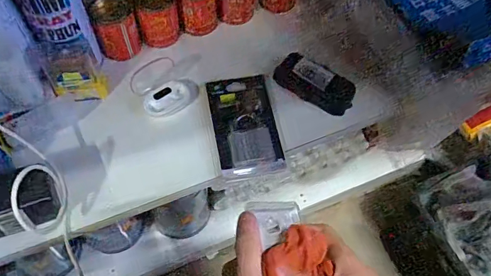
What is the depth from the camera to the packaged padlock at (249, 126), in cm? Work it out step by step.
Edge pixels: (235, 78), (254, 174)
Real span across the view ~ 12.4 cm
Span in pixels = sqrt((254 - 235)**2 + (174 - 78)**2) = 98 px
Focal length ~ 400 px
Depth = focal length * real span / span in pixels = 400 * 12.4 / 98 = 50.6 cm
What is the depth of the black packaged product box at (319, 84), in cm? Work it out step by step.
Edge pixels: (276, 66), (352, 106)
Real span across the view ~ 11.3 cm
Span in pixels = sqrt((352 - 276)**2 + (106 - 66)**2) = 86 px
Depth = focal length * real span / span in pixels = 400 * 11.3 / 86 = 52.6 cm
